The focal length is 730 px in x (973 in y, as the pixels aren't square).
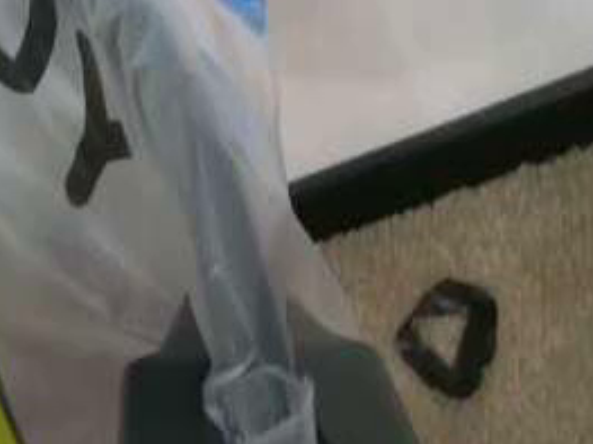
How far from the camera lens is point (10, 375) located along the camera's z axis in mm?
141

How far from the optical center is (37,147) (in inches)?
5.23

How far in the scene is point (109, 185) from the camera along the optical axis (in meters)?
0.129

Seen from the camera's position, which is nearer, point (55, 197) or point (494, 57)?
point (55, 197)

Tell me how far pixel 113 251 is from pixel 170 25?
0.033 meters

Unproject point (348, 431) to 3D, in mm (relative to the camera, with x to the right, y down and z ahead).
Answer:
(7, 22, 105)

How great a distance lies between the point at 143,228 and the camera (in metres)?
0.128

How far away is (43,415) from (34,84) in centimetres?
5.1

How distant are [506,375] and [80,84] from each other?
1.364ft

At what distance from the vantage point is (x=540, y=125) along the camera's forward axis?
0.542m

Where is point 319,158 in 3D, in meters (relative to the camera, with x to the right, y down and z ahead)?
(0.013, -0.033, 0.542)

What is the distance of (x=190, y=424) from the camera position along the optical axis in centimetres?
10.4

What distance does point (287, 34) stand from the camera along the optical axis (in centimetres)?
47.5

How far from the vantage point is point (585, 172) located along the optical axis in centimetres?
55.0

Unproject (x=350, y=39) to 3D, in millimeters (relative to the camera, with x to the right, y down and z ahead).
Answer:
(30, -84, 485)

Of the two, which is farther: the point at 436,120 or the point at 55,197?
the point at 436,120

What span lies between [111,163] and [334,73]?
380 mm

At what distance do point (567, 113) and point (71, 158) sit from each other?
0.463 metres

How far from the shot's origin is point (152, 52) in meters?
0.121

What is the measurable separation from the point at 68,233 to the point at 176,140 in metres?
0.030
